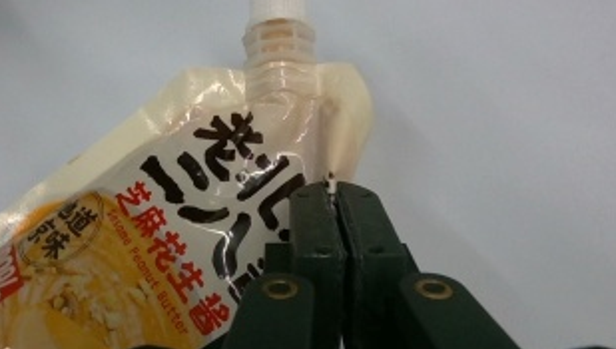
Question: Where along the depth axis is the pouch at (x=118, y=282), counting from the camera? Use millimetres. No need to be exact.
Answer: The distance from the camera to the pouch at (x=118, y=282) is 106 millimetres.

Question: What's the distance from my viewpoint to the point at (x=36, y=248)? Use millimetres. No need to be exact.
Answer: The point at (x=36, y=248) sits 110 millimetres from the camera.

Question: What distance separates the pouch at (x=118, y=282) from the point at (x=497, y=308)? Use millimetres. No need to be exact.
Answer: The pouch at (x=118, y=282) and the point at (x=497, y=308) are 105 millimetres apart.

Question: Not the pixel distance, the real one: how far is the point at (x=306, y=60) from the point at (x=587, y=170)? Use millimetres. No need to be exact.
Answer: The point at (x=587, y=170) lies at a distance from the point at (x=306, y=60) of about 106 millimetres.

